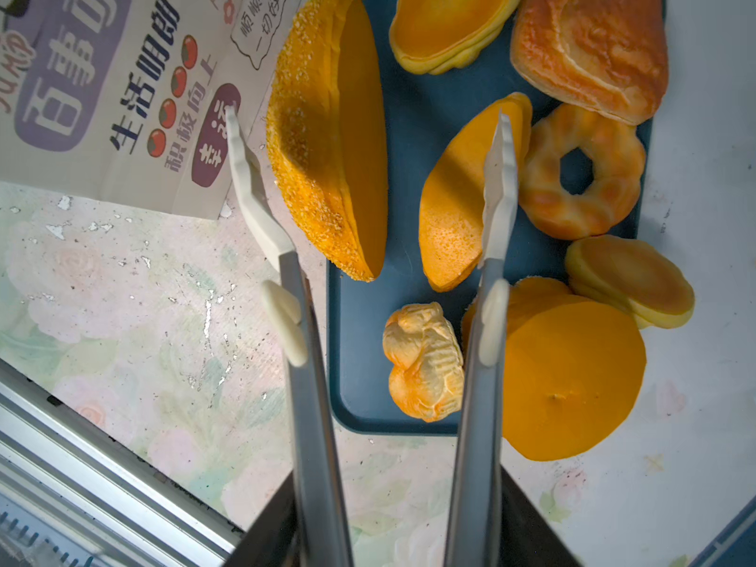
Prompt: If the brown pastry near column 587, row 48 slid a bit rightward in the camera's view, would the room between it and the gripper become smaller or larger?
Response: larger

Prompt: Which edge of the brown pastry, right or left as the camera sees it, should a person grab to hold it at the end farthest from the gripper?
Response: right

